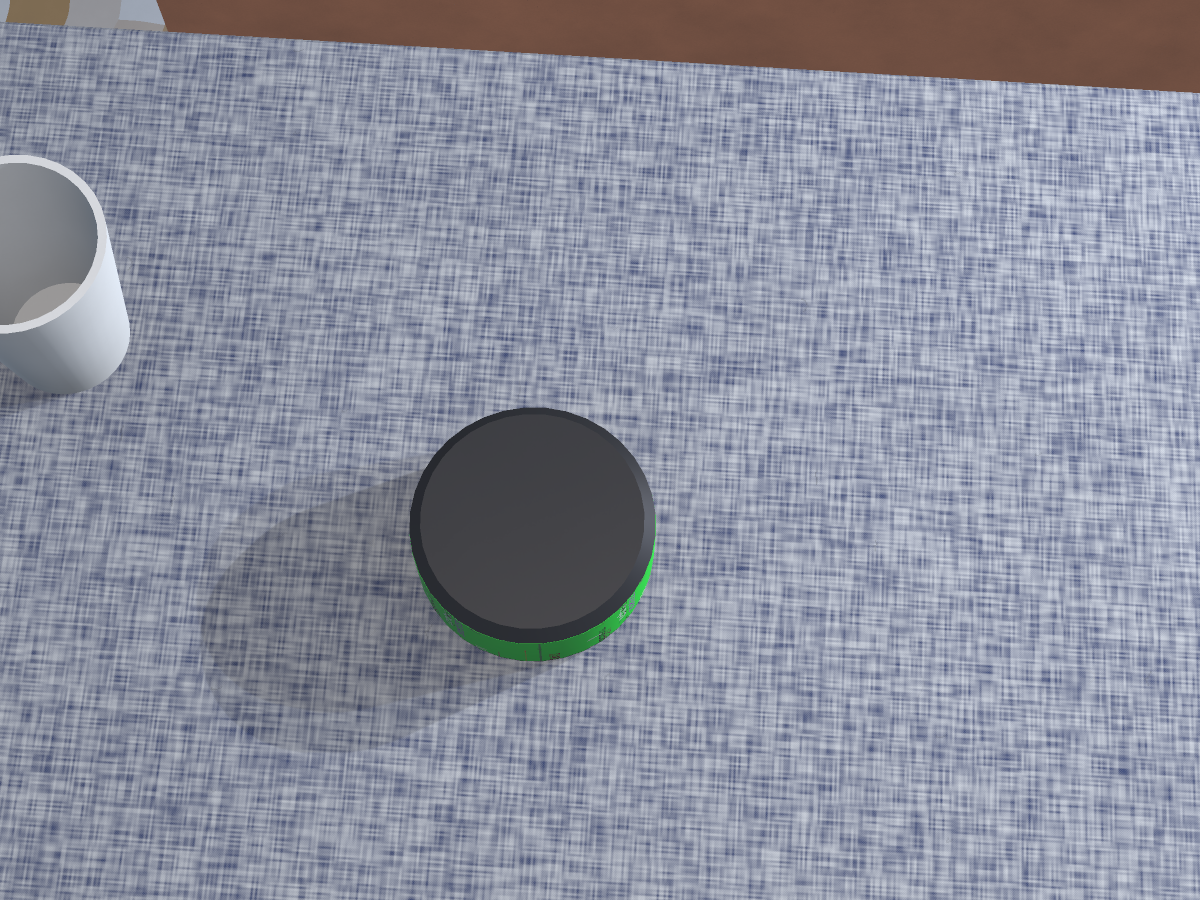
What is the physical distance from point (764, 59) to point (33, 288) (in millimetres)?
510

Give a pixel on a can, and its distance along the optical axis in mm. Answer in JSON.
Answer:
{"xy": [533, 533], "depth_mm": 707}

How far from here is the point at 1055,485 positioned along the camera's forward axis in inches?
29.53

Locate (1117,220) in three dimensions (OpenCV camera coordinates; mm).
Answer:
(196, -87, 785)

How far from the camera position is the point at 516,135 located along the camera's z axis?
796mm

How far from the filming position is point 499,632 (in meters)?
0.70

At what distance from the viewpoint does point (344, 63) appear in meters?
0.81

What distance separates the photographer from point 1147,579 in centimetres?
73.9

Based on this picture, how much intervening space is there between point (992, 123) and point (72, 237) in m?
0.35

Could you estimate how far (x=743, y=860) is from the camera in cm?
70.6

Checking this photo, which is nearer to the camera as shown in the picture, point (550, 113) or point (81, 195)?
point (81, 195)

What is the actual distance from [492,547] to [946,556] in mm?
165

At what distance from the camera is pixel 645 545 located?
707 millimetres

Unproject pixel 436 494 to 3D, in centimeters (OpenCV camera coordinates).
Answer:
(-5.6, 1.5, 71.2)

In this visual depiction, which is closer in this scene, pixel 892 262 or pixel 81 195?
pixel 81 195

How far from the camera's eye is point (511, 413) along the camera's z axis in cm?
72.3

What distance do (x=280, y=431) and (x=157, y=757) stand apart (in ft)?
0.41
